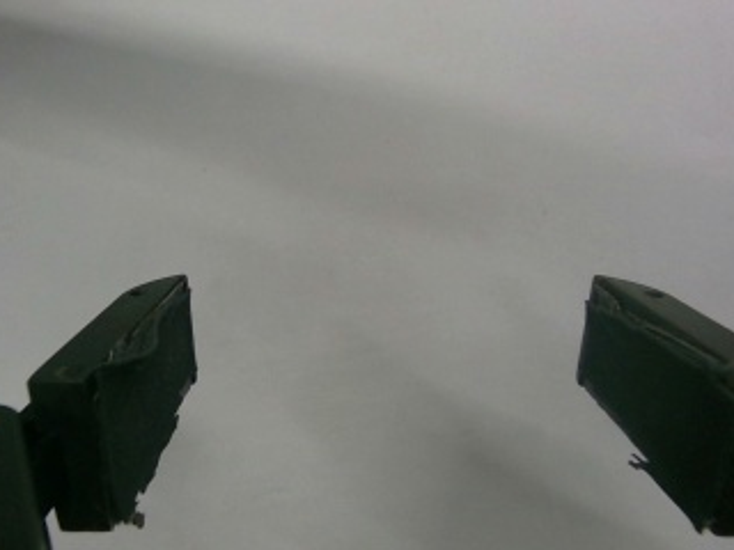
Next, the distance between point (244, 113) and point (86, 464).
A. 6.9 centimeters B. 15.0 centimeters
B
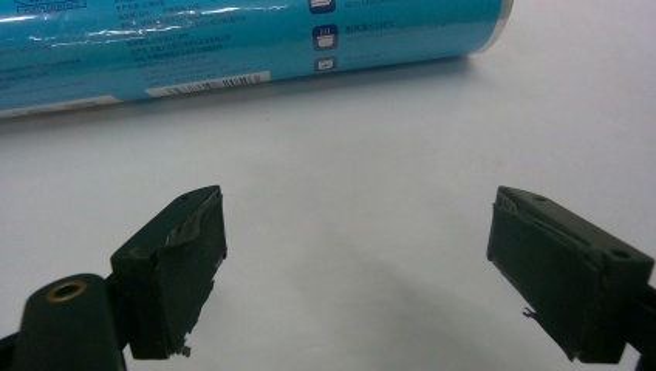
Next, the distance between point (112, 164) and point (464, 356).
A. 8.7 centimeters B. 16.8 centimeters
B
